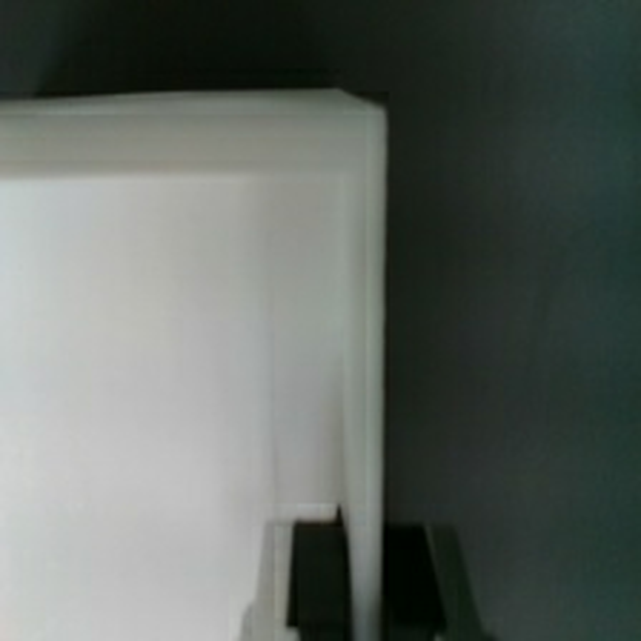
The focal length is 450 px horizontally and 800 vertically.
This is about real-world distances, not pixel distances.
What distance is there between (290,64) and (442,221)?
0.069 m

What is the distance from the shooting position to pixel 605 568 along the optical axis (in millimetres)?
209

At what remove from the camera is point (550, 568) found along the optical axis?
208 mm

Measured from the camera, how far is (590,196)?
18.2 centimetres

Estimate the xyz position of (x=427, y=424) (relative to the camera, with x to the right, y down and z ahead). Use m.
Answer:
(0.044, 0.027, 0.195)

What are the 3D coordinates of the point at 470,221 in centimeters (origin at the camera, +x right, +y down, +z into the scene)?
(5.9, -2.1, 18.2)

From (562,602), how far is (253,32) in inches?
7.75

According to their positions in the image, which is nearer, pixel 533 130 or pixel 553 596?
pixel 533 130

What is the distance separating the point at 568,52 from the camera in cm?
17.3

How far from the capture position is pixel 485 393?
7.63 inches

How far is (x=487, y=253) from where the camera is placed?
18.4 cm

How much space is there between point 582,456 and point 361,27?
0.142 m

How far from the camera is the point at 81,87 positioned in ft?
0.540

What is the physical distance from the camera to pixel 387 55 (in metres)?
0.171

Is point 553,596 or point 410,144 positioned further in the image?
point 553,596

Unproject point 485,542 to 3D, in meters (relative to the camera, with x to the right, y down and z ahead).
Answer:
(0.072, 0.058, 0.205)

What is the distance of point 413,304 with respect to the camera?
0.186 metres

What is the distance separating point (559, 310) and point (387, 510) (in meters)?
0.087

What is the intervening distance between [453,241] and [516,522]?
0.263 feet
